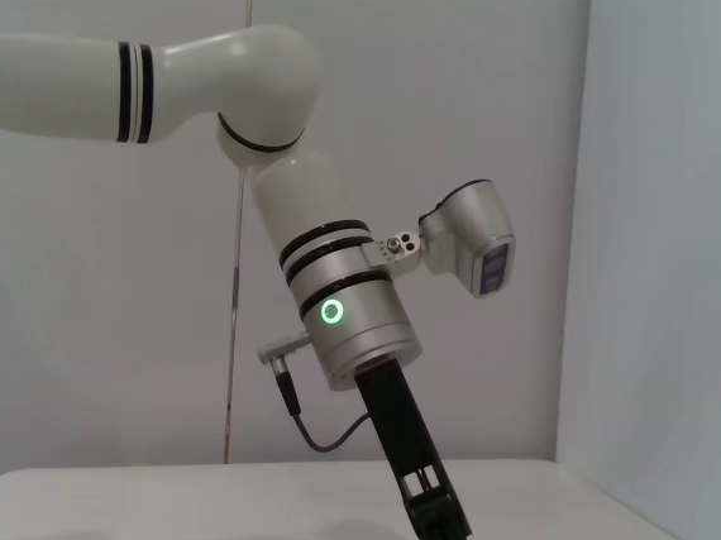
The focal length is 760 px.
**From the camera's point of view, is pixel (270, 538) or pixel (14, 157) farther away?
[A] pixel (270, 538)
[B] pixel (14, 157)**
[B] pixel (14, 157)

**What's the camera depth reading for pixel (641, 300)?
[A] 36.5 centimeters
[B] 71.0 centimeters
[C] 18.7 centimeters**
[B] 71.0 centimeters

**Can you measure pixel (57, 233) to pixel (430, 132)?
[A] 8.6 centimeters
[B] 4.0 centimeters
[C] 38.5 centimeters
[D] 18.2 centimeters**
[C] 38.5 centimeters

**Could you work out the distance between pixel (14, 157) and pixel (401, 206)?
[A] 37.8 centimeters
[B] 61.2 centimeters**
[A] 37.8 centimeters

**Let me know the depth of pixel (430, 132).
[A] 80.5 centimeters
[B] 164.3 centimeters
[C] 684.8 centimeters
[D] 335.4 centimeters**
[A] 80.5 centimeters

